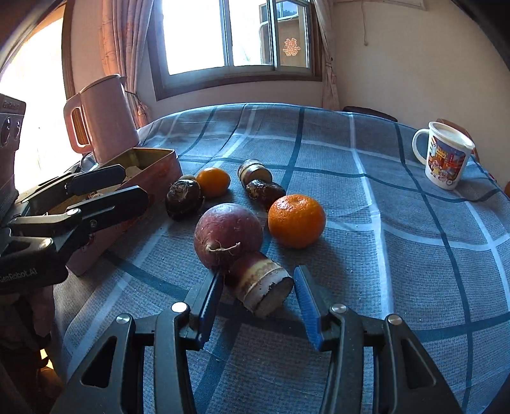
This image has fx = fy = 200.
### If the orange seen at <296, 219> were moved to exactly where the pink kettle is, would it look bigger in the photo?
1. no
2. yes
1

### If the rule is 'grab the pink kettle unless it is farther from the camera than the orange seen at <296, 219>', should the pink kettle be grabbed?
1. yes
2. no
2

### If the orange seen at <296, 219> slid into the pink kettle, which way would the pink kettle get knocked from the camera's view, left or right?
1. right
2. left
2

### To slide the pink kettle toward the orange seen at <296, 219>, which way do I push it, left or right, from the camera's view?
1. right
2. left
1

